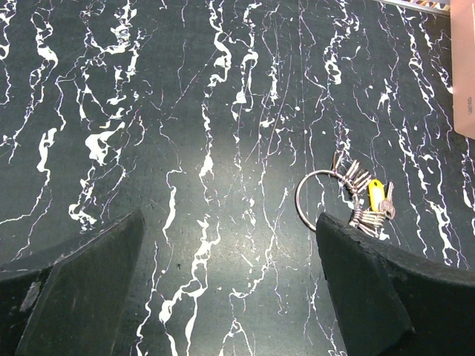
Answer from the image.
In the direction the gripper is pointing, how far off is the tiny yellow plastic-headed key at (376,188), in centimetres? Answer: About 15.5 cm, forward only.
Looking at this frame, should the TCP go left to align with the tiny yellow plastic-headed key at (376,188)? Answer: no
